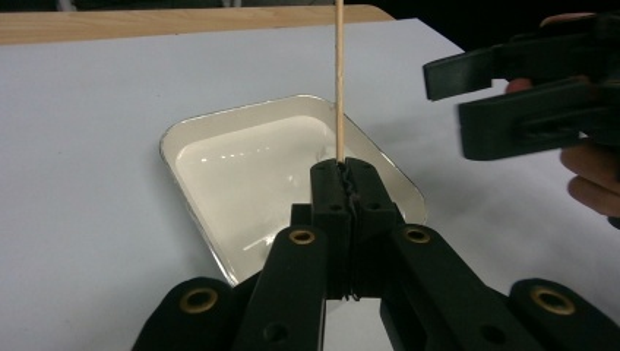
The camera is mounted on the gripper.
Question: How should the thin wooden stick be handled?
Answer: Grip it gently to avoid snapping it.

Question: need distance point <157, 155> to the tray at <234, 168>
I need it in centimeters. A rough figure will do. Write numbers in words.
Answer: Five centimetres

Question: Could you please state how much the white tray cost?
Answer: The price of the tray cannot be determined from the photograph.

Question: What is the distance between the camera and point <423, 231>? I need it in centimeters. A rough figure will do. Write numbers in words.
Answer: Seven centimetres

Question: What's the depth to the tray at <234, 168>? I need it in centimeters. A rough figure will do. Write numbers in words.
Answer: Twenty-three centimetres

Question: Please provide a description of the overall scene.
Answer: A black gripper in the foreground holds a thin wooden stick upright in front of a shallow white tray on a pale surface. At the right, another black gripper-like device is visible, with part of a person's hand beside it. The background is dark beyond a light wooden edge.

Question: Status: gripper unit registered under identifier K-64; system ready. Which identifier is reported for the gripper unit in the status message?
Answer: The reported identifier is K-64.

